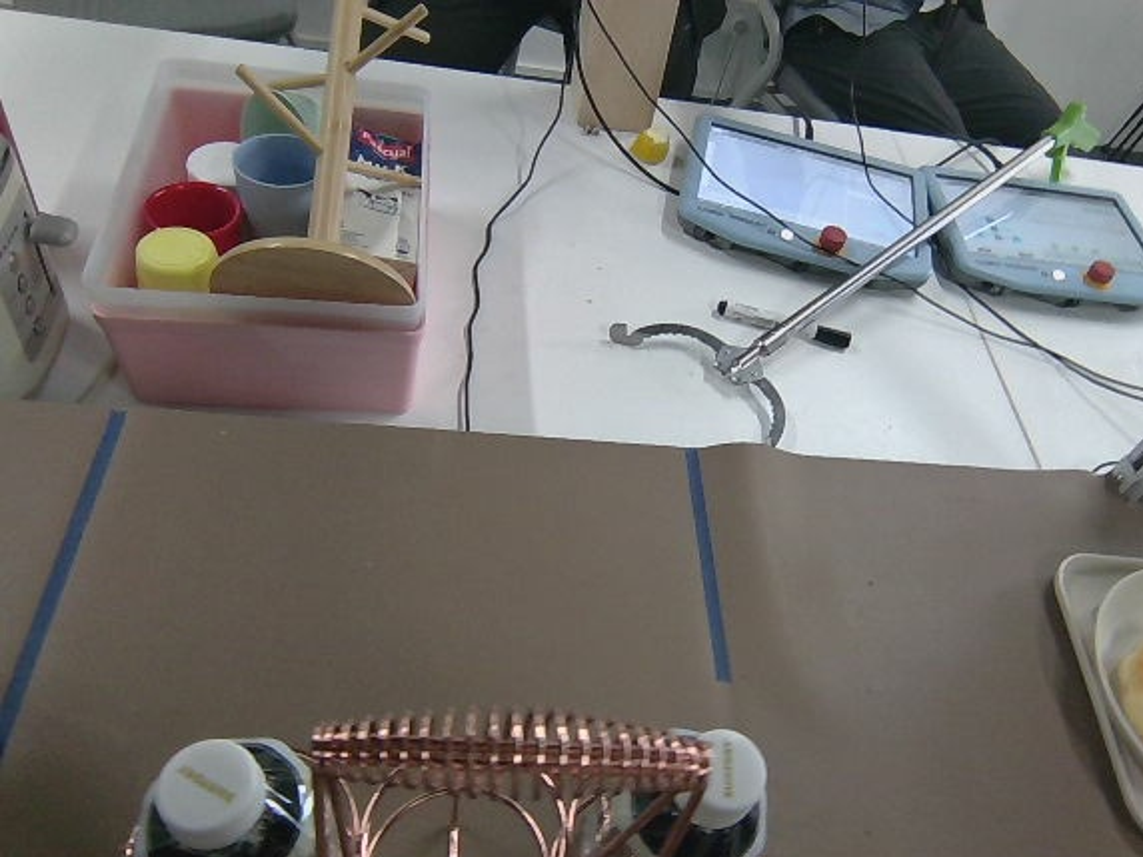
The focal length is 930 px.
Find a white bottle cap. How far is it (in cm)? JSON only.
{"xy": [210, 790], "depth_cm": 29.1}
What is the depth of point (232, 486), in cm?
60.6
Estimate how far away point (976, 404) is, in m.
0.968
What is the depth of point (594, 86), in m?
1.089
